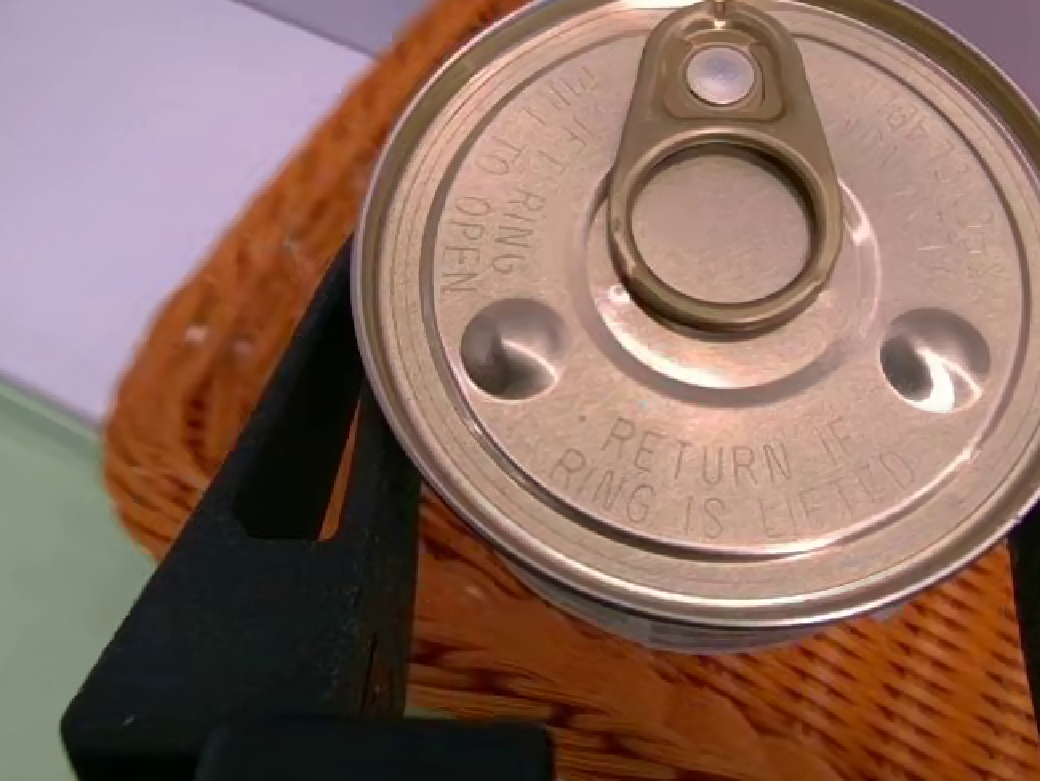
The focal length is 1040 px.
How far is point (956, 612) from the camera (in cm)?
26.8
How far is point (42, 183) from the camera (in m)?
0.338
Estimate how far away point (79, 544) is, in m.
0.268
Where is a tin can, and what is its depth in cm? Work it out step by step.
Position in the image: (735, 272)
Edges: (476, 39), (986, 549)
Apparent span = sqrt((986 - 476)^2 + (549 - 39)^2) = 721 px
True span ≈ 6.5 cm
Depth = focal length * true span / apparent span = 1040 * 6.5 / 721 = 9.4 cm
